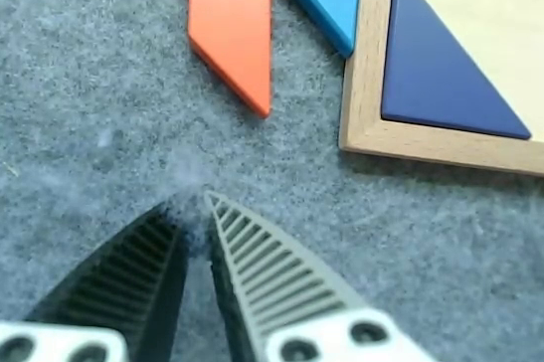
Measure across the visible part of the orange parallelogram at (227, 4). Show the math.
True size: about 2.4 cm
Edge pixels: (189, 4), (270, 4)
Size in pixels = 270 - 189 = 81 px
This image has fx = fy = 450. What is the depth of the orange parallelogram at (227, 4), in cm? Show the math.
Depth = focal length * true size / size in pixels = 450 * 2.4 / 81 = 13.3 cm
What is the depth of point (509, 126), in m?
0.134
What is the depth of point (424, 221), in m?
0.138
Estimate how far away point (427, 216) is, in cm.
13.8
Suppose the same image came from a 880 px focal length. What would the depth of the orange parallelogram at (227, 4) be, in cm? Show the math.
Depth = focal length * true size / size in pixels = 880 * 2.4 / 81 = 26.1 cm
